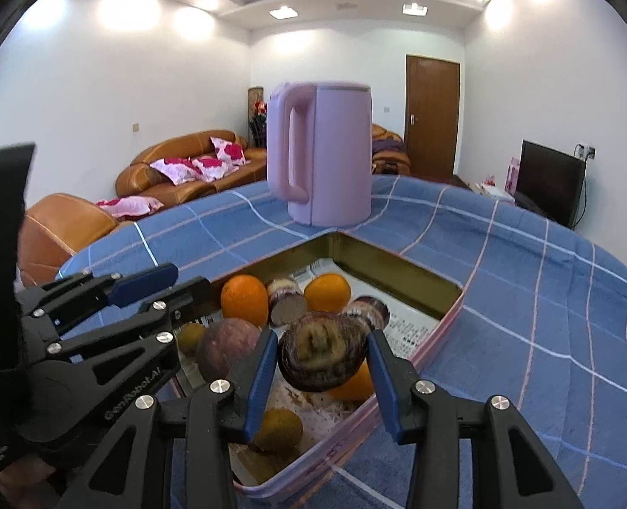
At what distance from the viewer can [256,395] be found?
75 millimetres

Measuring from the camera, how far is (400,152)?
10.448 ft

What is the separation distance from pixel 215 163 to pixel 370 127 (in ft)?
7.856

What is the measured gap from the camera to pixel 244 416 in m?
0.064

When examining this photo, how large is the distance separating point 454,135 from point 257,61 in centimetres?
352.2

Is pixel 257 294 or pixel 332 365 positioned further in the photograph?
pixel 257 294

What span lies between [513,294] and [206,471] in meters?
0.316

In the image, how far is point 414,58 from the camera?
300.9cm

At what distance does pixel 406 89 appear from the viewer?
331.3 cm

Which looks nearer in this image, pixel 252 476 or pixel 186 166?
pixel 252 476

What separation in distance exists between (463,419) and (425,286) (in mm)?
157

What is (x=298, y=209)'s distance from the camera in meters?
0.390

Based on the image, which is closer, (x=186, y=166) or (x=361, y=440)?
(x=361, y=440)

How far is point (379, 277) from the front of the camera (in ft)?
0.819

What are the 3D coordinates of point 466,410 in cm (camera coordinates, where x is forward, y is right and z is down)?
(6.2, 4.9, 4.9)

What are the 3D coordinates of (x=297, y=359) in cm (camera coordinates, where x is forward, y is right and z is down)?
(10.4, -0.7, 4.4)

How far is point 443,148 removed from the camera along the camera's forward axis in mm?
3631

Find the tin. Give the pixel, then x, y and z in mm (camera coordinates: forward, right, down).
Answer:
(402, 269), at (221, 79, 13)
